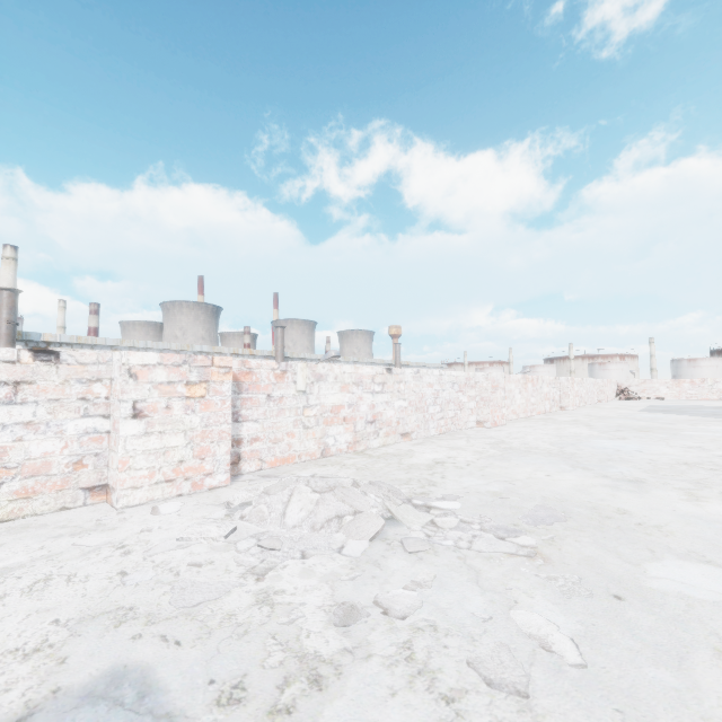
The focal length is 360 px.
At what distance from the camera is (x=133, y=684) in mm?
742

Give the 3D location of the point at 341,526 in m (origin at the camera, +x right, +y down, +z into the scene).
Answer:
(-0.08, 0.68, 1.48)

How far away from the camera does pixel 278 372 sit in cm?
278

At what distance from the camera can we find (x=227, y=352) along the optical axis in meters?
22.8

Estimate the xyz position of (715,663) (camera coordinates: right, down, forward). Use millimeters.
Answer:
(769, 656, 782)

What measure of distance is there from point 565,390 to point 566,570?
8.40 meters

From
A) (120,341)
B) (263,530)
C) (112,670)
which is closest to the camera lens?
(112,670)

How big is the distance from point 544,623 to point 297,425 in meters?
2.21

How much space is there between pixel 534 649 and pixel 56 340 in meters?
21.5

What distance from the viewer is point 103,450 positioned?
1938 millimetres

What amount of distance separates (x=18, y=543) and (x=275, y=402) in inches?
61.2

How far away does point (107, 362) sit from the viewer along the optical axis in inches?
77.7

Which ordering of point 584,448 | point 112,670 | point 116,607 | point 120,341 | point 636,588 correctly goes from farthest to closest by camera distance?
point 120,341
point 584,448
point 636,588
point 116,607
point 112,670

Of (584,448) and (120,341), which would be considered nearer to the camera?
(584,448)

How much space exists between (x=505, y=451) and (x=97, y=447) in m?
3.08

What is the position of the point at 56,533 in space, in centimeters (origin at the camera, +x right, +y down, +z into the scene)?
(-128, 73, 153)

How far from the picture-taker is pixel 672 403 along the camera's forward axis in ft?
37.1

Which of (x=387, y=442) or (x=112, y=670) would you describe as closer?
(x=112, y=670)

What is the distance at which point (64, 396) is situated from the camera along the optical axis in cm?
183

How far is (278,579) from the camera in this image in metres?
1.14

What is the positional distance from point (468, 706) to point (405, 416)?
3.30 meters

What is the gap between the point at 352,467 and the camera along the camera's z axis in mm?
2711

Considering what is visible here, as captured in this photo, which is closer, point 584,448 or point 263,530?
point 263,530
